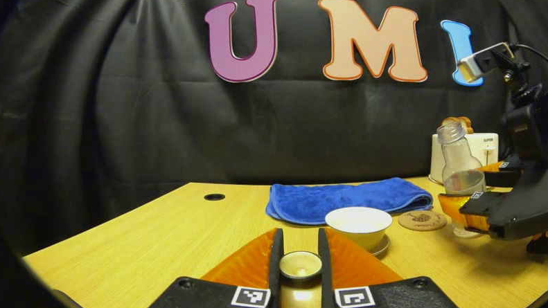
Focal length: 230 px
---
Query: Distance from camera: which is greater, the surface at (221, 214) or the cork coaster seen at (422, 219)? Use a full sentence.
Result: Given the surface at (221, 214) and the cork coaster seen at (422, 219), the farther one from the lens is the surface at (221, 214).
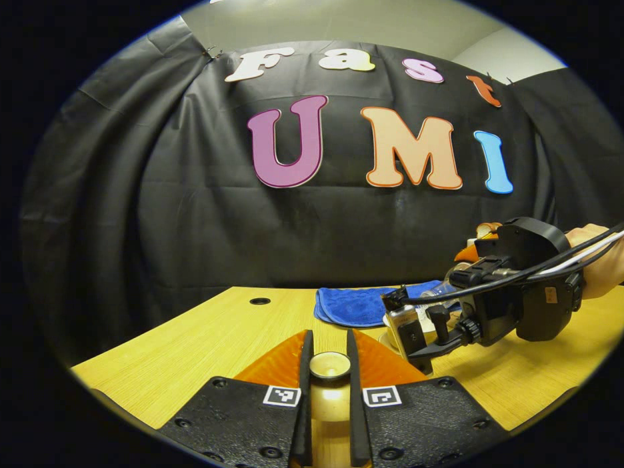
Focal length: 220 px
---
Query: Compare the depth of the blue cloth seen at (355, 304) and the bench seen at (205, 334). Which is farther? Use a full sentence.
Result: Between the blue cloth seen at (355, 304) and the bench seen at (205, 334), the more distant from the lens is the blue cloth.
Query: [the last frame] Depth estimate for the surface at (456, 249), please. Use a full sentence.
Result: The camera is separated from the surface at (456, 249) by 564 mm.
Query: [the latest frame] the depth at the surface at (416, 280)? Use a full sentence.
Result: The surface at (416, 280) lies at roughly 591 mm from the camera.
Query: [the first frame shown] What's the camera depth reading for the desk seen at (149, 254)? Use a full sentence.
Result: The z-distance from the camera to the desk seen at (149, 254) is 225 mm.
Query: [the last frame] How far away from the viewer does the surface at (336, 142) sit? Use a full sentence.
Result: The surface at (336, 142) appears at a camera distance of 575 mm.
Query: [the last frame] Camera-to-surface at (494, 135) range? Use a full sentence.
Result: From the lens, the surface at (494, 135) is about 547 mm away.
